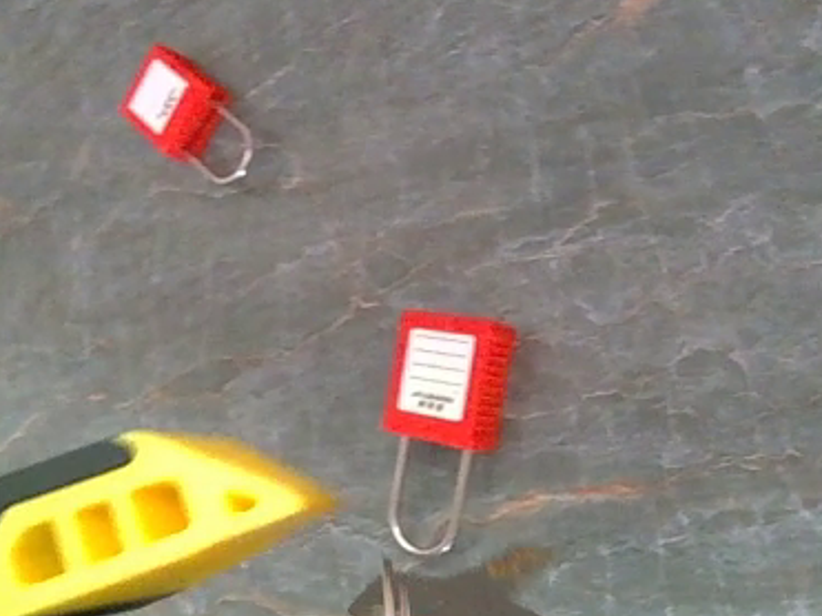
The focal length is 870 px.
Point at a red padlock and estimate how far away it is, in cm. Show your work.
Location: (176, 105)
Edges: (168, 156), (216, 84)
Apparent size = sqrt((216 - 168)^2 + (156 - 84)^2) = 87 px
Real size ≈ 3.9 cm
Depth = focal length * real size / apparent size = 870 * 3.9 / 87 = 39.0 cm
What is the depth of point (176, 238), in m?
0.42
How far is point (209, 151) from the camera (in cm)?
40.8
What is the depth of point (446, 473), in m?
0.32
